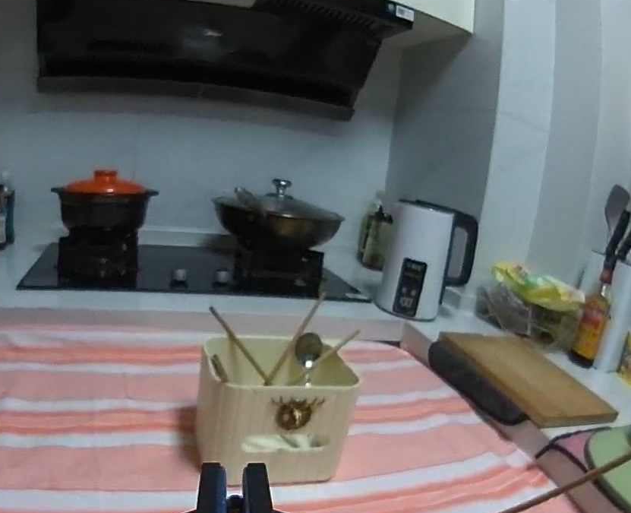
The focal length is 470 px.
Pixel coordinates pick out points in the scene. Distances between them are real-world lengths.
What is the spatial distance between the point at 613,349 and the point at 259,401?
889mm

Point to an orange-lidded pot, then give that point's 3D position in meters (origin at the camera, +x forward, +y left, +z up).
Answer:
(103, 201), at (0.933, 0.444, 0.132)

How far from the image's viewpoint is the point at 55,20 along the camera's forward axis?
92.4 centimetres

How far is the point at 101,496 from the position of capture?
0.39 m

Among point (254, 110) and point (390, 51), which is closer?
point (254, 110)

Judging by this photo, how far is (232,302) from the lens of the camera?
0.89 meters

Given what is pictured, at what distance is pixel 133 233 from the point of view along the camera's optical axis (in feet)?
3.45

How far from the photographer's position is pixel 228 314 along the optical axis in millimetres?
830

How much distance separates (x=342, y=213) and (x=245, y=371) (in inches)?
40.16

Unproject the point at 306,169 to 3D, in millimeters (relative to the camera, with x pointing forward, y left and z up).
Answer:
(1453, 22, 273)

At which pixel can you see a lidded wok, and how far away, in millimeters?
(278,216), 1015 millimeters

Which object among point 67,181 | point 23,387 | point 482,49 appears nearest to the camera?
point 23,387

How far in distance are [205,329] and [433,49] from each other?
1.07 metres

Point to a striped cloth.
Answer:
[52, 463]

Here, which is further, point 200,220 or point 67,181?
point 200,220

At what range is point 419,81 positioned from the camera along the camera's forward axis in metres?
1.38

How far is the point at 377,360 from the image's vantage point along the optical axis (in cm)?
86.7

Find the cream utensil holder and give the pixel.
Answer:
(278,413)

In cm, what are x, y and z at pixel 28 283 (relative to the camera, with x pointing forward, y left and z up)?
(79.3, 55.3, -3.1)

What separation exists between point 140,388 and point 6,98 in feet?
3.32

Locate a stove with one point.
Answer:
[187,269]

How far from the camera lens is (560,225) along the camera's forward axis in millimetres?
1089
